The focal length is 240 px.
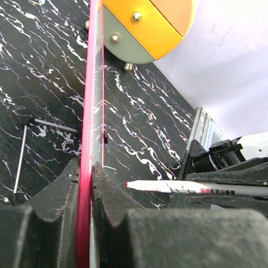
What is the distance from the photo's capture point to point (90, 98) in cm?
14.7

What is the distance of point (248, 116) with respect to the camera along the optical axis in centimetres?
89.3

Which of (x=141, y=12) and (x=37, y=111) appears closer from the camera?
(x=37, y=111)

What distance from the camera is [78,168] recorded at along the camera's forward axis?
12.3 centimetres

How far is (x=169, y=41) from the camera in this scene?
0.59 metres

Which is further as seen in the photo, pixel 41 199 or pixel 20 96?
pixel 20 96

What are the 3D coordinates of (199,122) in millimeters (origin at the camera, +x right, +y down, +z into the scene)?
(213, -38, 865)

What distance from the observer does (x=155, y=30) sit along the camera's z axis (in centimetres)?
57.9

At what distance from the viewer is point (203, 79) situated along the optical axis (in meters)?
0.86

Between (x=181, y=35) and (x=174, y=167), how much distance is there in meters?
0.32

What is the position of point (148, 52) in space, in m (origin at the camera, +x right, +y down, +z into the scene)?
(0.033, -0.202, 0.619)

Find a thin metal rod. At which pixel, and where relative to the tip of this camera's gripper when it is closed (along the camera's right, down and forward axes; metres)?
[21, 156], offset (-0.149, 0.016, 0.214)

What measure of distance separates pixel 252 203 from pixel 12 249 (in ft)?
0.65

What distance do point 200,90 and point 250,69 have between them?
15.5 centimetres

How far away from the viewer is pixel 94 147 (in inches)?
5.40

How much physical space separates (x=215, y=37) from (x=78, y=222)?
787 mm

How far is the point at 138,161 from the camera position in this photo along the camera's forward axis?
1.836ft

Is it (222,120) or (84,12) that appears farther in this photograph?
(222,120)
